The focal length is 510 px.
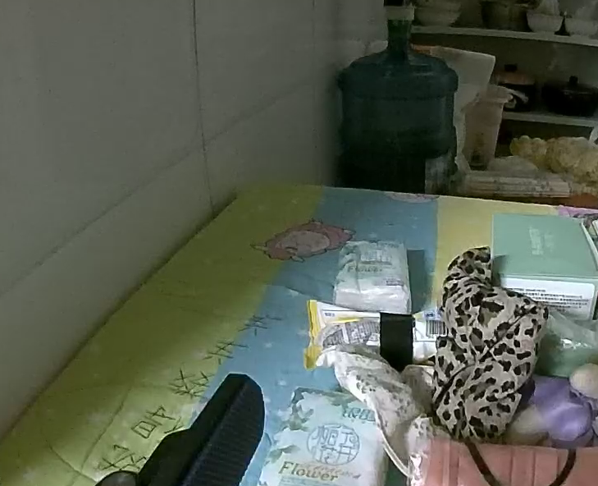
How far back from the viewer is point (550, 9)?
165.5 cm

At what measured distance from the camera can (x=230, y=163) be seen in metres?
0.613

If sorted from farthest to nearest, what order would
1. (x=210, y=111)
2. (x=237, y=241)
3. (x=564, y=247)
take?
(x=210, y=111) > (x=237, y=241) > (x=564, y=247)

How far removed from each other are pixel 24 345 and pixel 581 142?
4.462ft

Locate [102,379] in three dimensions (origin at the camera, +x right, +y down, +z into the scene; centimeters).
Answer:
(-14.0, 9.0, 32.0)

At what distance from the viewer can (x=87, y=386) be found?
31.4cm

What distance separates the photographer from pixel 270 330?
354 mm

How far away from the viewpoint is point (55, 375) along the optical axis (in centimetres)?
32.8

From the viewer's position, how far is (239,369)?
31.7 cm

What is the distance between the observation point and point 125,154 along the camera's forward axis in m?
0.412

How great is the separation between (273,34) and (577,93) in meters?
1.633

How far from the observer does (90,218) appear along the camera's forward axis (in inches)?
14.71

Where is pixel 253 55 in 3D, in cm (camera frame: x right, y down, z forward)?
(-7.0, -24.7, 64.3)

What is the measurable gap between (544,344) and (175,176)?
0.382 meters

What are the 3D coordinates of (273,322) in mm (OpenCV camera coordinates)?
(-19, 56, 362)

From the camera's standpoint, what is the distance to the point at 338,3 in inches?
39.68

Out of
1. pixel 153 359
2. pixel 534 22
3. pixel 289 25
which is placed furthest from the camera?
pixel 534 22

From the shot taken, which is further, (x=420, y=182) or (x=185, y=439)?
(x=420, y=182)

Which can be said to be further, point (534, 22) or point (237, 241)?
point (534, 22)

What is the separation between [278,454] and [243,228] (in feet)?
1.018

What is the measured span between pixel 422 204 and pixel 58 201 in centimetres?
36.1

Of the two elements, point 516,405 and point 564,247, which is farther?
point 564,247

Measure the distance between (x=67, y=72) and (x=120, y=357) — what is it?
0.666 ft
